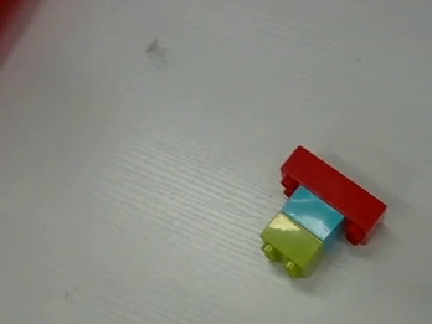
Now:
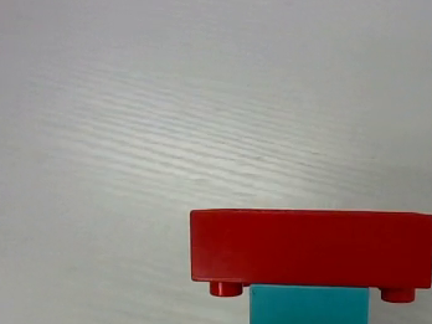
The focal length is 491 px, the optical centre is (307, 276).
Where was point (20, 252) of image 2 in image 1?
[97, 230]
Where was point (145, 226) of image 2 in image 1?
[185, 227]
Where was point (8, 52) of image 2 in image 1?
[117, 100]
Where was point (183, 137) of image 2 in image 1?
[222, 173]
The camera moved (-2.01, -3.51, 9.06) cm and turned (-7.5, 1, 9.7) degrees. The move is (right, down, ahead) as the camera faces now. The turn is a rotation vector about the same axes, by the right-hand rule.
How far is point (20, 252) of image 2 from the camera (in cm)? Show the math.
Match in image 1: (97, 230)
Lens distortion: small
Without the rotation = (97, 230) rotated by (7.5, -1, -9.7) degrees = (73, 202)
Disparity in x = 73 − 20 = 53 px
Pixels from centre = 73 − 307 = -234 px
Depth = (focal length × move right − pixels from centre × move ahead) / disparity = (491 × (-2.01) − (-234) × 9.06) / 53 = (-986.91 − (-2120.04)) / 53 = 1133.13 / 53 = 21.4 cm
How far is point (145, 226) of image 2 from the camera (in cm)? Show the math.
Match in image 1: (185, 227)
Lens distortion: small
Without the rotation = (185, 227) rotated by (7.5, -1, -9.7) degrees = (161, 184)
Disparity in y = 184 − 226 = -42 px
Pixels from centre = 184 − 276 = -92 px
Depth = (focal length × move down − pixels from centre × move ahead) / disparity = (491 × (-3.51) − (-92) × 9.06) / (-42) = (-1723.41 − (-833.52)) / (-42) = -889.89 / (-42) = 21.2 cm
